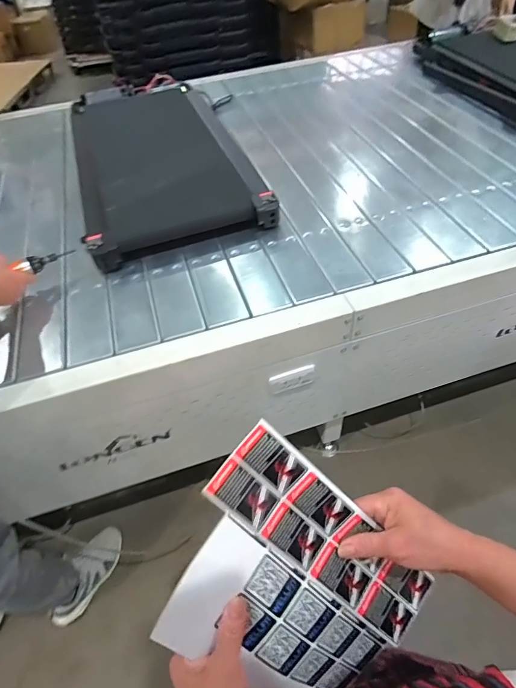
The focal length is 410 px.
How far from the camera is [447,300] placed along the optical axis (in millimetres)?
1108

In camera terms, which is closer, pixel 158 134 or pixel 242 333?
pixel 242 333

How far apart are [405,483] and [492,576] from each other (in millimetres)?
1420

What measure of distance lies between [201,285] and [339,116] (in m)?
1.207

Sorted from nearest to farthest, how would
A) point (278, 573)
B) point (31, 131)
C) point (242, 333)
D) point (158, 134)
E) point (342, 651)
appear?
point (278, 573), point (342, 651), point (242, 333), point (158, 134), point (31, 131)

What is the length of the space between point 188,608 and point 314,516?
132 mm

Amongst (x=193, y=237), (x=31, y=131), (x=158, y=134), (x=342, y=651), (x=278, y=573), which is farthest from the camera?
(x=31, y=131)

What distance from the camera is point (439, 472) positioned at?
1.768 metres

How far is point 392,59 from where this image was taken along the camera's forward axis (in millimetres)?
1909

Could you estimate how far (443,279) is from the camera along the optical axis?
106.5 centimetres

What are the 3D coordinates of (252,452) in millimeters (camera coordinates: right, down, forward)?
(-5, 95, 357)

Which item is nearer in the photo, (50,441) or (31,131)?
(50,441)

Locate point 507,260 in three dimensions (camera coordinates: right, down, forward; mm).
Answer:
(653, -217, 1065)

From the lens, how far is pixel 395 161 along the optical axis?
1.428 metres

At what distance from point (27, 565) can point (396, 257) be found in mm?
1185

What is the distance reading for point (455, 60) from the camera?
6.077 feet

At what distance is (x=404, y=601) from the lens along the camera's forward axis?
0.408 metres

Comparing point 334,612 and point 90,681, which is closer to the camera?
point 334,612

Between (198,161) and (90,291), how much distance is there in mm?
583

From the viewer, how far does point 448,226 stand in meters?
1.089

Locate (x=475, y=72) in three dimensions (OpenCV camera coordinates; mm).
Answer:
(934, -1164, 1768)

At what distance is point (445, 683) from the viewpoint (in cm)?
26.5

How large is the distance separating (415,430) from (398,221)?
811 millimetres
